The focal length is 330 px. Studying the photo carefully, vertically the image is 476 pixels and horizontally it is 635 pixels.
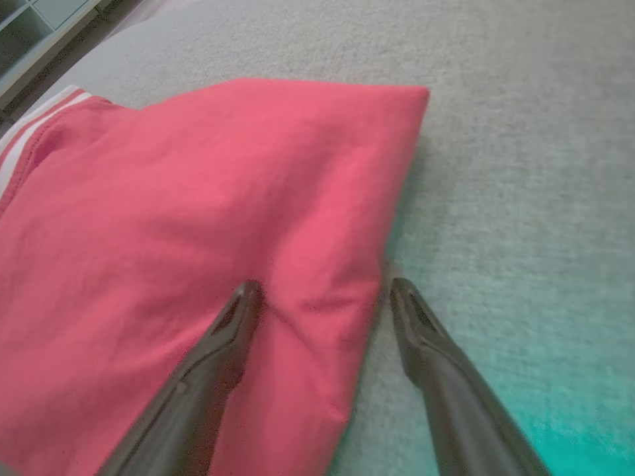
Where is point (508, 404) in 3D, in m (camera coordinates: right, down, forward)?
(0.044, 0.039, 0.071)

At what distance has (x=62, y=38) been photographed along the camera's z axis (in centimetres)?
177.8

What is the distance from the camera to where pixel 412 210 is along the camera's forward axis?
105 millimetres

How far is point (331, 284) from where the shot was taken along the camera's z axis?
0.086 metres

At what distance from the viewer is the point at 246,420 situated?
86mm

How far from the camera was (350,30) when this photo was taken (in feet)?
0.573

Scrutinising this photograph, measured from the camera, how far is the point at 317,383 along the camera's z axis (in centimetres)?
8.1

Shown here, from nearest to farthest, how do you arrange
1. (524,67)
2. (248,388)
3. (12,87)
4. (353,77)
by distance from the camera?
(248,388), (524,67), (353,77), (12,87)

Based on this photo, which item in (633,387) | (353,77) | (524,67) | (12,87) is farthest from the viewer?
(12,87)

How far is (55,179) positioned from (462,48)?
0.176 m

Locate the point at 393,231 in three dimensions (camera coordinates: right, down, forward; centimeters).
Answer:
(2.4, -0.2, 10.4)

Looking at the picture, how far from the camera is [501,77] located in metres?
0.118

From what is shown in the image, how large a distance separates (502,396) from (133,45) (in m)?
0.432

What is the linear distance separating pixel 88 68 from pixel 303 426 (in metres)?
0.469

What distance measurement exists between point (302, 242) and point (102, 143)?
10.8cm

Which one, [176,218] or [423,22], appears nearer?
[176,218]

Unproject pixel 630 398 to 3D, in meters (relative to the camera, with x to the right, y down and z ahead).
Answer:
(0.067, 0.034, 0.063)

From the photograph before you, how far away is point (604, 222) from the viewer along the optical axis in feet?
0.267

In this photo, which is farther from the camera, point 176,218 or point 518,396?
point 176,218

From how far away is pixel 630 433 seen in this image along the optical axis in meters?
0.061

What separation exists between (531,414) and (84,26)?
8.584 feet

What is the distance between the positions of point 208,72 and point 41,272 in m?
0.159

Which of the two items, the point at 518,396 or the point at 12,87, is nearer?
the point at 518,396
